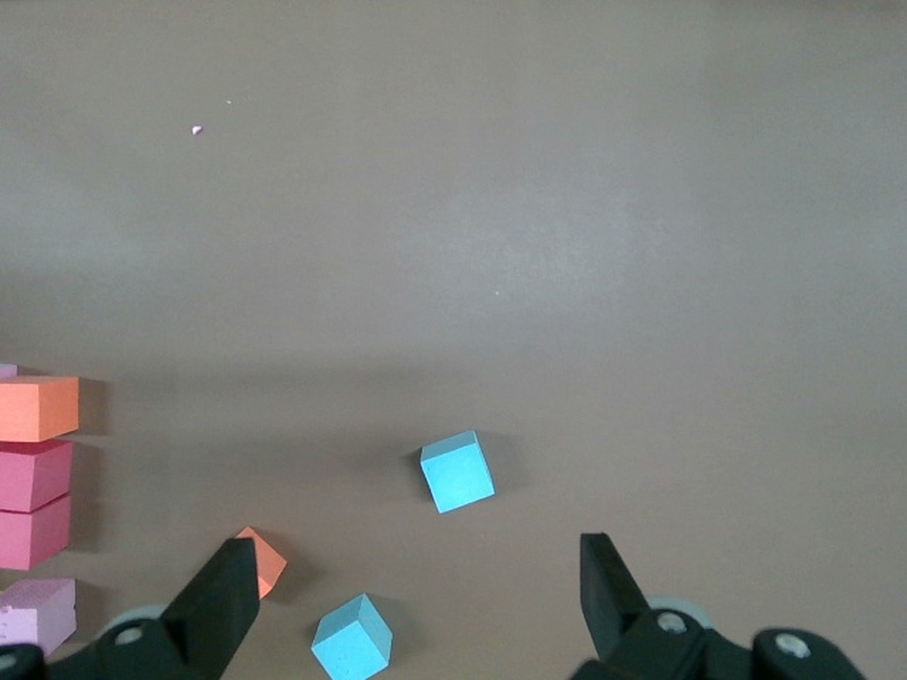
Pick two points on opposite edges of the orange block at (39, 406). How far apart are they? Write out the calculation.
Physical size ≈ 6.4 cm
Edge pixels: (39, 377), (39, 441)
Apparent size = 441 − 377 = 64 px
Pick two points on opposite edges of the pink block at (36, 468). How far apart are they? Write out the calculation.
Physical size ≈ 6.5 cm
Edge pixels: (36, 444), (36, 507)
Apparent size = 507 − 444 = 63 px
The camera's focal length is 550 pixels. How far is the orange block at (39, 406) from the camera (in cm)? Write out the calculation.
Distance = focal length × physical size / apparent size = 550 × 6.4 / 64 = 55.0 cm
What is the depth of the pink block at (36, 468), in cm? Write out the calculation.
Distance = focal length × physical size / apparent size = 550 × 6.5 / 63 = 56.7 cm
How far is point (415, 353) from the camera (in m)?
0.609
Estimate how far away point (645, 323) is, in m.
0.611
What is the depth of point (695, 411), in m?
0.619
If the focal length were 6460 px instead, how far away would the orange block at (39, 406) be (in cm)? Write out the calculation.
Distance = focal length × physical size / apparent size = 6460 × 6.4 / 64 = 646.0 cm
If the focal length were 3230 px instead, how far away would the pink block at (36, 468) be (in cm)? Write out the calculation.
Distance = focal length × physical size / apparent size = 3230 × 6.5 / 63 = 333.3 cm
